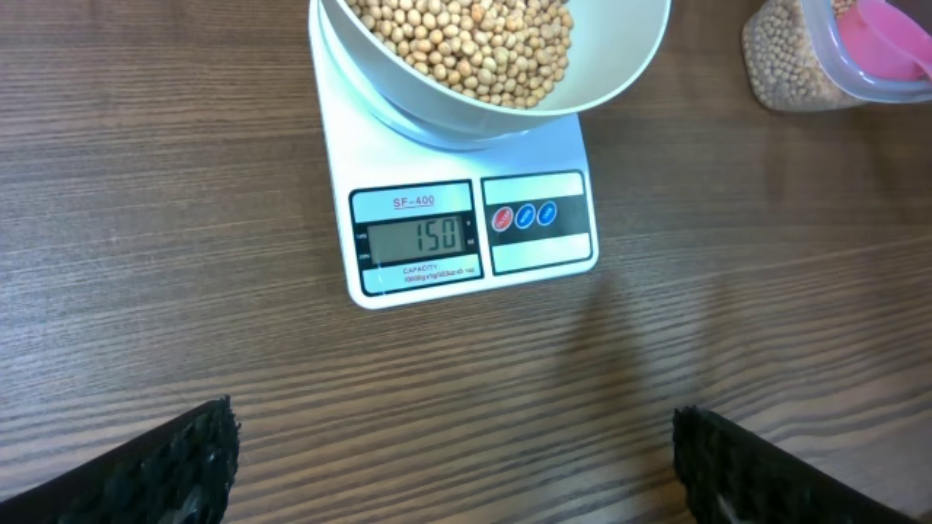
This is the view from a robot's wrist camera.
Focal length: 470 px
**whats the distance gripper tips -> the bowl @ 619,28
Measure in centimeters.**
roughly 22.4 cm

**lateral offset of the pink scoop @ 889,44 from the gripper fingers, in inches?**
right 11.5 in

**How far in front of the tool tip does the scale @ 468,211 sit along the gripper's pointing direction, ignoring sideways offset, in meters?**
roughly 0.178 m

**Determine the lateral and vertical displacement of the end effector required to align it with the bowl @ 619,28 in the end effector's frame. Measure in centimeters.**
right 7.7 cm, up 7.4 cm

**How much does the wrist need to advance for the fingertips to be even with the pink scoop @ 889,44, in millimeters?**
roughly 290 mm

